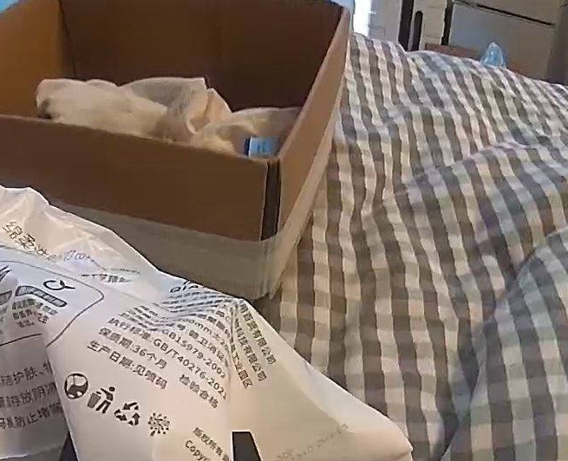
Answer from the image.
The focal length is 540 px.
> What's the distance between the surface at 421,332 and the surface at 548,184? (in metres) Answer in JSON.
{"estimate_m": 0.148}
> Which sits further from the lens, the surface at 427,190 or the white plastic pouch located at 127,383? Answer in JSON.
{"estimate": "surface at 427,190"}
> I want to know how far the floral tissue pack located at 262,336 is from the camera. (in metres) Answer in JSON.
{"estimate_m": null}
